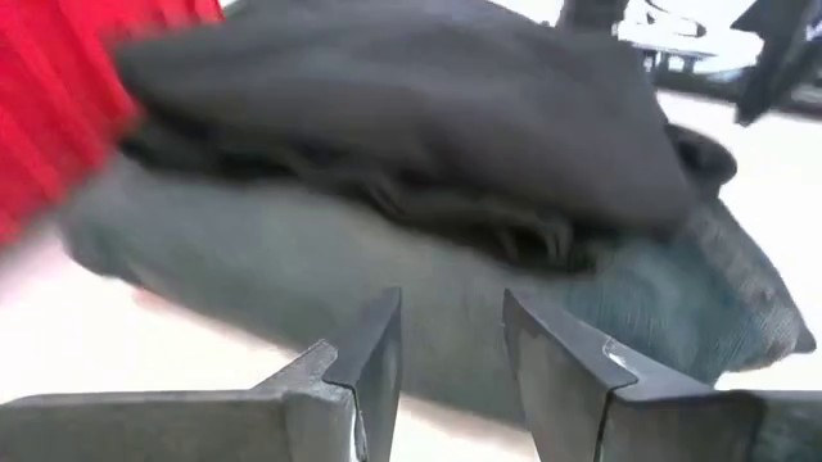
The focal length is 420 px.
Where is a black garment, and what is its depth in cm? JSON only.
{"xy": [478, 119], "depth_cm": 15.8}
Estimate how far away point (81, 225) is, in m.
0.179
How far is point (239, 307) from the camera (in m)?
0.170
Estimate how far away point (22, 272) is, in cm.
23.5
